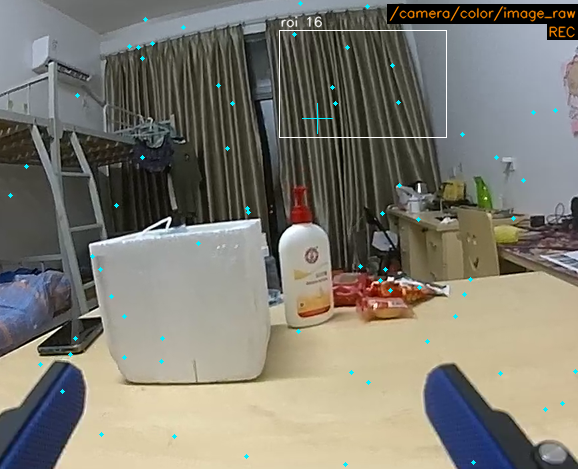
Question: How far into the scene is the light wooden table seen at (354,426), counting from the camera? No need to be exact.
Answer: Roughly 29 cm

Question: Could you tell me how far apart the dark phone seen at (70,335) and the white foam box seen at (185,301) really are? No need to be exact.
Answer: Roughly 28 cm

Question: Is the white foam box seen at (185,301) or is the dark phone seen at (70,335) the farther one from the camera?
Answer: The dark phone

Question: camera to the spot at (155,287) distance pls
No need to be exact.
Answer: Roughly 38 cm

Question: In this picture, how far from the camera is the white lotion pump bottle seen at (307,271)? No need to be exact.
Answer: Roughly 54 cm

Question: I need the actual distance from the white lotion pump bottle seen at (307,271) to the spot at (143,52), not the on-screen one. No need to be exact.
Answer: Roughly 404 cm

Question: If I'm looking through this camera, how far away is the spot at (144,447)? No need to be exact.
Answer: Roughly 27 cm

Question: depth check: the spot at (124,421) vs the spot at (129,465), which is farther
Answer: The spot at (124,421)

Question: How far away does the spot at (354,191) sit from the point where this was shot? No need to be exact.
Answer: Roughly 362 cm

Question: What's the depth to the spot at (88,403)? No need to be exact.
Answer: Roughly 34 cm

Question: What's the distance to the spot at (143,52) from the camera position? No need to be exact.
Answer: Roughly 375 cm

